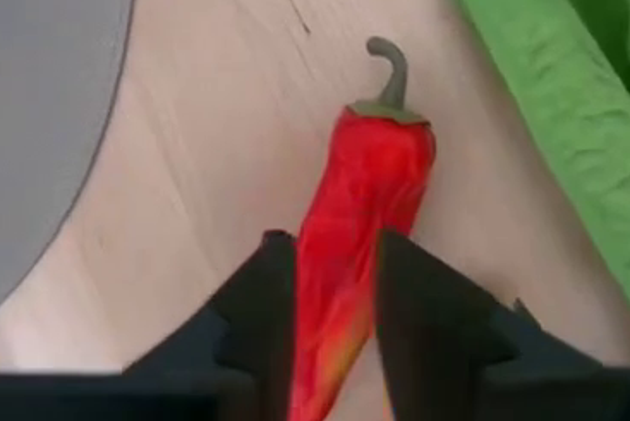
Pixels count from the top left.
1. Tell me the sideways distance I'd have to cover to line up with the red pepper at x=363, y=201. In inches, please.
right 0.6
2. What is the two-direction offset between the gripper axis and the bean pods at x=617, y=115 (inches)?
right 2.9, then up 0.8
3. What's the along-axis gap between the gripper tips and the bean pods at x=617, y=115 (inches)? Just the number.
1.4
